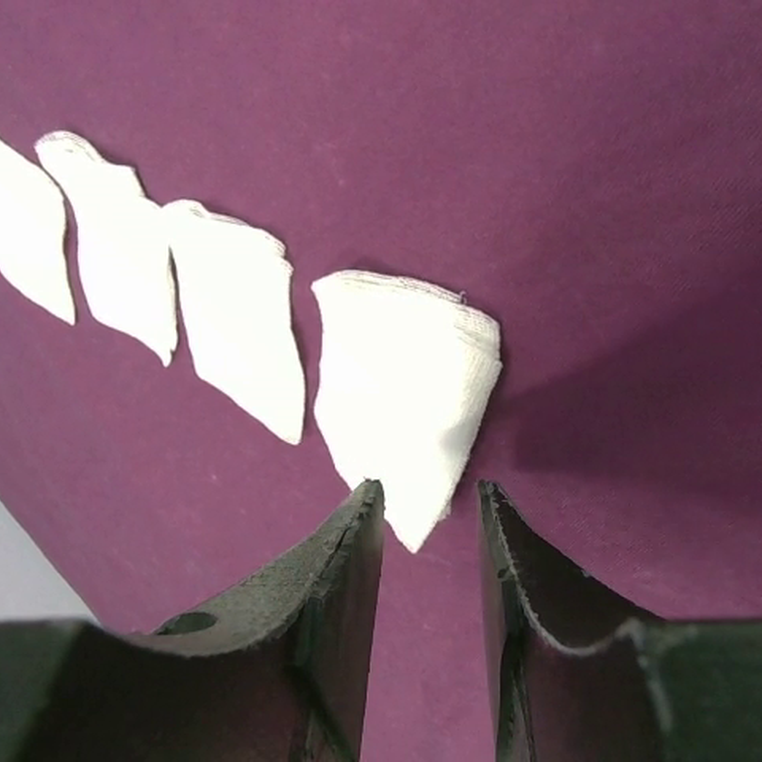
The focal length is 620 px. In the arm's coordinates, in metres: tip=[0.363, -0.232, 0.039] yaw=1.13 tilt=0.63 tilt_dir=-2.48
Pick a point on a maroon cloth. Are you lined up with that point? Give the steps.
Maroon cloth: at (694, 199)
Going straight down, the gripper lands at: (467, 453)
Error right in the image ≈ 0.042 m
Error up in the image ≈ 0.072 m
Image right, in the arm's axes = (cos(yaw), sin(yaw)) = (cos(1.13), sin(1.13)) = (0.427, 0.904)
Image up, in the arm's axes = (-sin(yaw), cos(yaw)) = (-0.904, 0.427)
Move = error right × image right + error up × image up = 0.042 × (0.427, 0.904) + 0.072 × (-0.904, 0.427) = (-0.047, 0.069) m
New position = tip + move = (0.363, -0.232) + (-0.047, 0.069) = (0.316, -0.163) m
Length of the move = √((-0.047)² + 0.069²) = 0.083 m
Lined up (within 0.02 m)? 0.083 ≥ 0.02, so no
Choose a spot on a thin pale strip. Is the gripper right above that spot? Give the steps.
Thin pale strip: at (23, 221)
Going straight down, the gripper lands at: (467, 453)
Error right in the image ≈ -0.197 m
Error up in the image ≈ 0.026 m
Image right, in the arm's axes = (cos(yaw), sin(yaw)) = (cos(1.13), sin(1.13)) = (0.427, 0.904)
Image up, in the arm's axes = (-sin(yaw), cos(yaw)) = (-0.904, 0.427)
Move = error right × image right + error up × image up = -0.197 × (0.427, 0.904) + 0.026 × (-0.904, 0.427) = (-0.108, -0.167) m
New position = tip + move = (0.363, -0.232) + (-0.108, -0.167) = (0.255, -0.399) m
Length of the move = √((-0.108)² + (-0.167)²) = 0.199 m
Lined up (within 0.02 m)? 0.199 ≥ 0.02, so no
